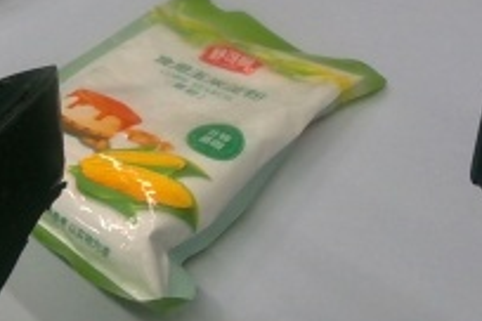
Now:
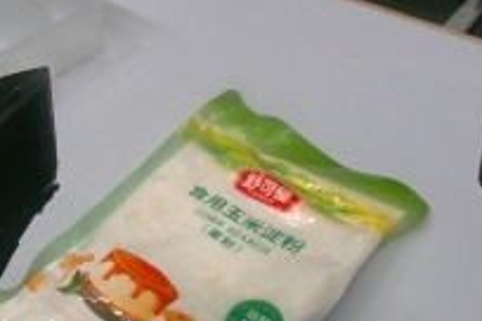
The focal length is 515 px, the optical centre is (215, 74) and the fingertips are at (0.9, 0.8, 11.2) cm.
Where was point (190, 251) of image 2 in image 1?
[154, 95]
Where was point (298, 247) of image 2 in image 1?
[260, 97]
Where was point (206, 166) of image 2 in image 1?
[173, 42]
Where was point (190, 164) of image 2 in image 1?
[156, 40]
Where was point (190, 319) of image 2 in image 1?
[153, 136]
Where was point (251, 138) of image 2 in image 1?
[217, 25]
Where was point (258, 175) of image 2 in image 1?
[223, 49]
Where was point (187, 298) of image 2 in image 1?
[151, 123]
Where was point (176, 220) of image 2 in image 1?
[141, 76]
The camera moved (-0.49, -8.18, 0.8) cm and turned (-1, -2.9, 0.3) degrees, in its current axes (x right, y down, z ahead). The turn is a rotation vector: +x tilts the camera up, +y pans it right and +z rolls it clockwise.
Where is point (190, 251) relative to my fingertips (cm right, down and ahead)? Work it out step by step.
Same point in image 1: (154, 95)
Lens distortion: small
Without the rotation = (154, 95) rotated by (1, 2.9, -0.3) degrees = (180, 86)
Parallax in y = 86 - 251 = -165 px
Pixels from centre = 86 - 74 = 12 px
Depth = (focal length * move down - pixels from centre * move ahead) / parallax = (515 * (-8.18) - 12 * 0.8) / (-165) = (-4212.7 - 9.6) / (-165) = -4222.3 / (-165) = 25.6 cm
Right of the camera = (x - centre x) * depth / focal length = (190 - 215) * 25.6 / 515 = -1.2 cm
Down from the camera = (y - centre y) * depth / focal length = (251 - 74) * 25.6 / 515 = 8.8 cm
From the fingertips = (right, down, depth) - fingertips = (-1.2, 8.8, 25.6) - (0.9, 0.8, 11.2) = (-2.1, 8.0, 14.4) cm
Between the fingers? no
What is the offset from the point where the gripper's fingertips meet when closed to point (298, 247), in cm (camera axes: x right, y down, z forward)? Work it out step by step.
Same point in image 1: (260, 97)
Lens distortion: small
Without the rotation = (260, 97) rotated by (1, 2.9, -0.3) degrees = (286, 88)
Parallax in y = 88 - 247 = -159 px
Pixels from centre = 88 - 74 = 14 px
Depth = (focal length * move down - pixels from centre * move ahead) / parallax = (515 * (-8.18) - 14 * 0.8) / (-159) = (-4212.7 - 11.2) / (-159) = -4223.9 / (-159) = 26.6 cm
Right of the camera = (x - centre x) * depth / focal length = (298 - 215) * 26.6 / 515 = 4.3 cm
Down from the camera = (y - centre y) * depth / focal length = (247 - 74) * 26.6 / 515 = 8.9 cm
From the fingertips = (right, down, depth) - fingertips = (4.3, 8.9, 26.6) - (0.9, 0.8, 11.2) = (3.4, 8.1, 15.4) cm
Between the fingers? no
